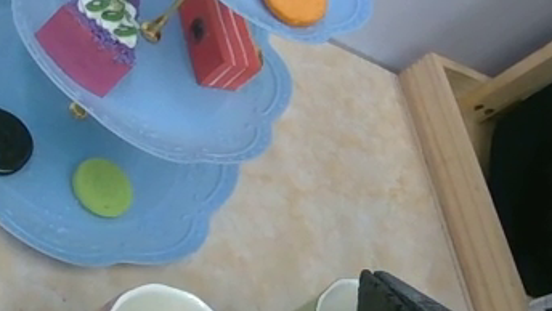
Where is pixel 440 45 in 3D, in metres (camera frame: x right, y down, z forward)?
(0.190, -0.129, 0.872)

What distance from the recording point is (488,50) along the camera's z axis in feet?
2.933

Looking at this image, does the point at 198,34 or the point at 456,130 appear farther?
the point at 456,130

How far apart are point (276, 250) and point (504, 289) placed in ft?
0.818

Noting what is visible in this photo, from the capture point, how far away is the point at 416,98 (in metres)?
0.817

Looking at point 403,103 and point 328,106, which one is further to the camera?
point 403,103

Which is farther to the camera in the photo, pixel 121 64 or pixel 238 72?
pixel 238 72

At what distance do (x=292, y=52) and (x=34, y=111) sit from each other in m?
0.328

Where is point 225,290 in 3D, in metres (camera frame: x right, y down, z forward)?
(-0.039, 0.101, 0.510)

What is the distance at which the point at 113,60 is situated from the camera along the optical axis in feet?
1.192

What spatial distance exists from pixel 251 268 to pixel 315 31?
0.772ft

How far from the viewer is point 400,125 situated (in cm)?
79.9

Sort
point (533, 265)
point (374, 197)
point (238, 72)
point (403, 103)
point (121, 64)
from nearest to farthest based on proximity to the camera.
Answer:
1. point (121, 64)
2. point (238, 72)
3. point (374, 197)
4. point (533, 265)
5. point (403, 103)

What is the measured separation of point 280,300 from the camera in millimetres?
543

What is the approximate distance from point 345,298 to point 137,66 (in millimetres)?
184

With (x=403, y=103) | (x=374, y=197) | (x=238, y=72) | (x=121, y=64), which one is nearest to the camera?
(x=121, y=64)

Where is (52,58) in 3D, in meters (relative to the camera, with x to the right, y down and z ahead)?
(-0.120, -0.052, 0.362)

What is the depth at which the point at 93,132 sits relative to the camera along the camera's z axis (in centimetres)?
49.2

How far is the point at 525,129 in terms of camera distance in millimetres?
845

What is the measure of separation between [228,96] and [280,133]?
0.657 feet

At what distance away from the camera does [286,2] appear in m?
0.354

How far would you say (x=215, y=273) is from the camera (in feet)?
1.680

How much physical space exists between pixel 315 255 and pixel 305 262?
0.016 meters
